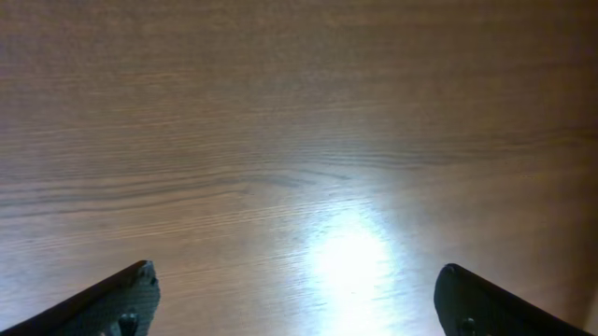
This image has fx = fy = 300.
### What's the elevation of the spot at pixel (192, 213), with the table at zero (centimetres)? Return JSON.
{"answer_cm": 0.0}

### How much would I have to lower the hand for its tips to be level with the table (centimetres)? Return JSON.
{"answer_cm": 17.7}

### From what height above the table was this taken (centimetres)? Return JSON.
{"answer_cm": 25.5}

